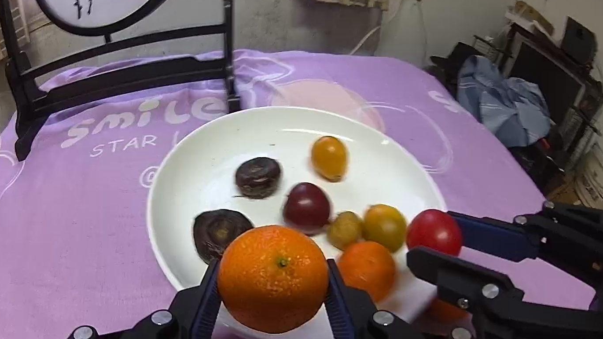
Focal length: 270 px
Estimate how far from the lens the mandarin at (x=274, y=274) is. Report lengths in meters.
0.094 meters
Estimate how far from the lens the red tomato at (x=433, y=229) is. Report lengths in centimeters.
11.2 centimeters
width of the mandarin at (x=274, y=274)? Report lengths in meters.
0.043 meters
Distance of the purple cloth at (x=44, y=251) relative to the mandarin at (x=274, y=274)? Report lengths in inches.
9.1 inches
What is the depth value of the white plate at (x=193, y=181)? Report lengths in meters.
0.239 meters
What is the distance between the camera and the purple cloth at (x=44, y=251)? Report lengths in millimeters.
184 millimeters
